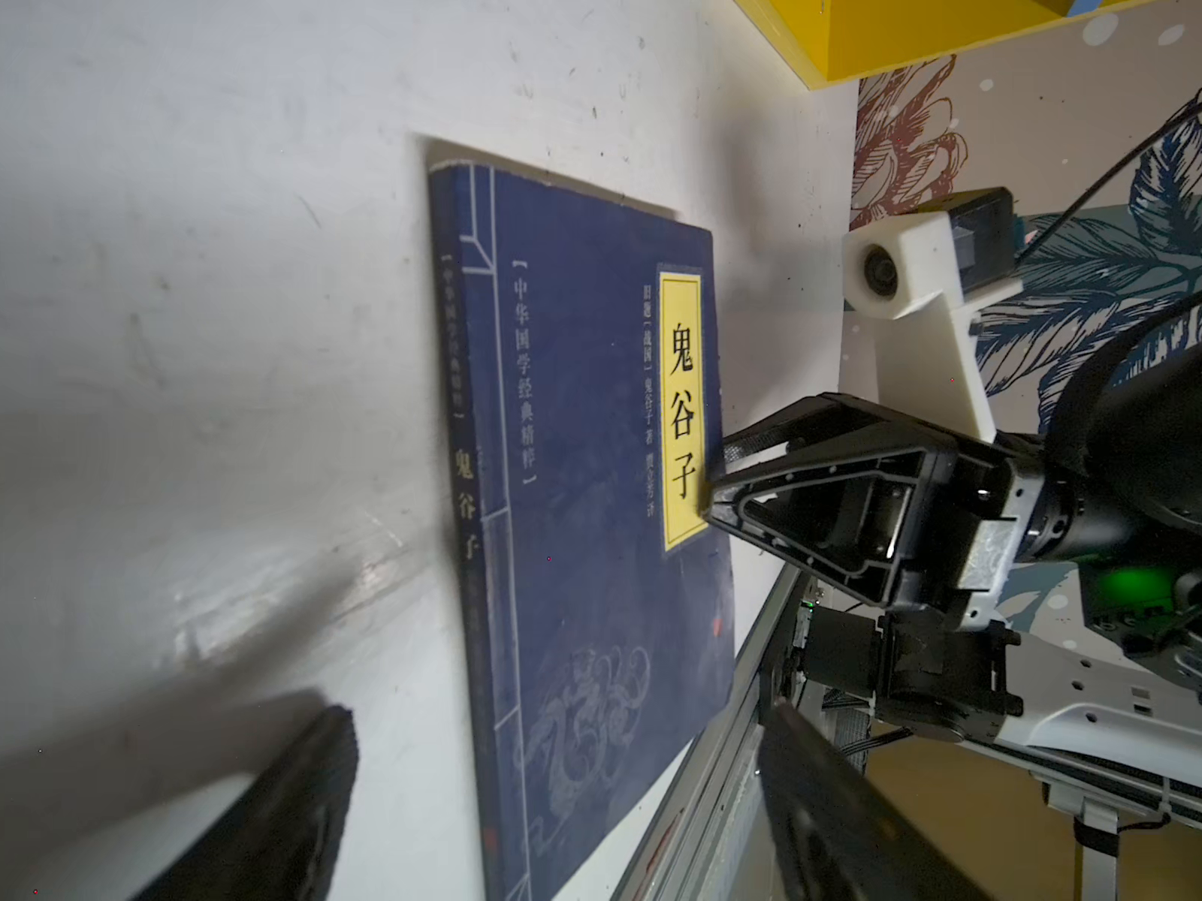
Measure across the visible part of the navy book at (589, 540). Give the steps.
Actual size ≈ 18.5 cm
Opposite edges: (569, 191), (607, 833)
Size in pixels = √((607 − 569)² + (833 − 191)²) = 643 px
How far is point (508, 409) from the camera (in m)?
0.116
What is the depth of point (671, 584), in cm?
19.0
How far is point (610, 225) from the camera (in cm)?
14.3
